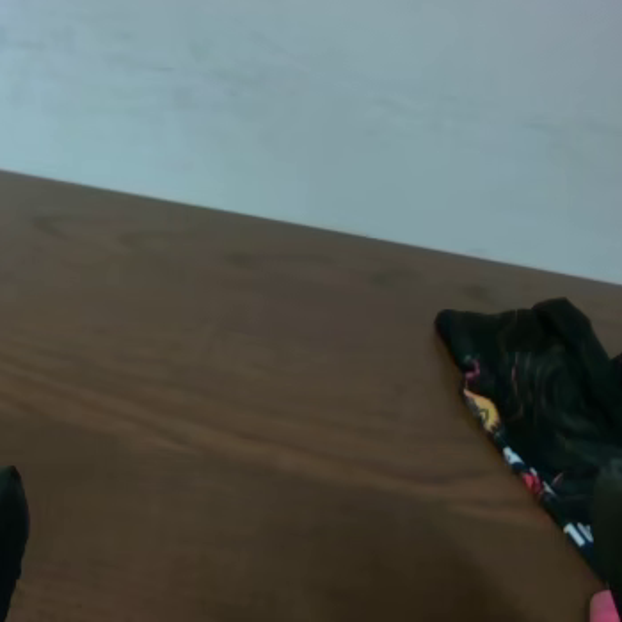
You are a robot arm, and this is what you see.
The left/right displacement of the black garment seen at [590, 409] relative to the tool tip is 19 cm to the right.
